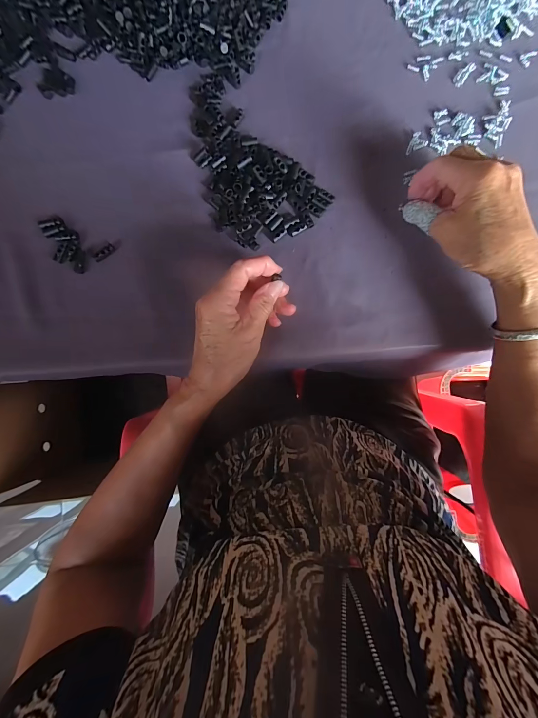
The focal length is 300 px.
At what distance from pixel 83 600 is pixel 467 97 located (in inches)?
24.18

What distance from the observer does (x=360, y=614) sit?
183 millimetres

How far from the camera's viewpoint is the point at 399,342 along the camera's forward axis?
32.2 centimetres

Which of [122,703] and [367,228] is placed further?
[367,228]

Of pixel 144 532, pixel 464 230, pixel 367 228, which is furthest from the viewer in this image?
pixel 367 228

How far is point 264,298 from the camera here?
0.886 feet

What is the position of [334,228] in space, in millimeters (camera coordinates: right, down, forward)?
(71, -142, 330)

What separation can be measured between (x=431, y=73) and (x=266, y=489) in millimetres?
478

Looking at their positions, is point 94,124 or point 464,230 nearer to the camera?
point 464,230

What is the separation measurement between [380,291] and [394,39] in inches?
11.11

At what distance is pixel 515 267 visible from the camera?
239 millimetres

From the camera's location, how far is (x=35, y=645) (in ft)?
0.74

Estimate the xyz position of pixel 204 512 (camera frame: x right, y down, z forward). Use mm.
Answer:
(-71, 168, 331)

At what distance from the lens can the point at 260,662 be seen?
165mm

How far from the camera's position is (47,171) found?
346mm

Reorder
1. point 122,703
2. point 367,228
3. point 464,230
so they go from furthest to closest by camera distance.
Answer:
1. point 367,228
2. point 464,230
3. point 122,703

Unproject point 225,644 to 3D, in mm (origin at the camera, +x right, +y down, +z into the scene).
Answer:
(-25, 166, 177)

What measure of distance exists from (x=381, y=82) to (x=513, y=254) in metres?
0.25

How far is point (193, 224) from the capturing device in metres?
0.34

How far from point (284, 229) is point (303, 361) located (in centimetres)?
14.4

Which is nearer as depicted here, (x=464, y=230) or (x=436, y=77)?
(x=464, y=230)

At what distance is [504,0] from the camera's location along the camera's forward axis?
0.33 m

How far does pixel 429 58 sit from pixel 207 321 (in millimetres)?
383
